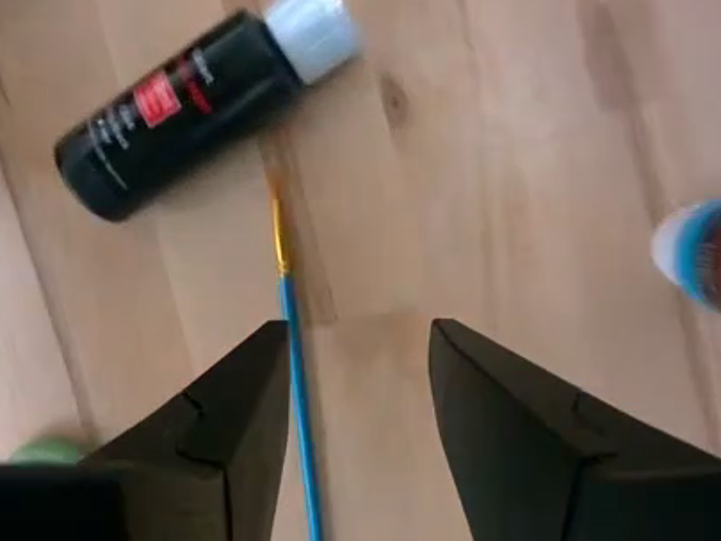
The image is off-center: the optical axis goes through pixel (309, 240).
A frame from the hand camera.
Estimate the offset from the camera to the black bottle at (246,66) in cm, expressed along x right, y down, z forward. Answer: (-1.8, -5.0, 16.6)
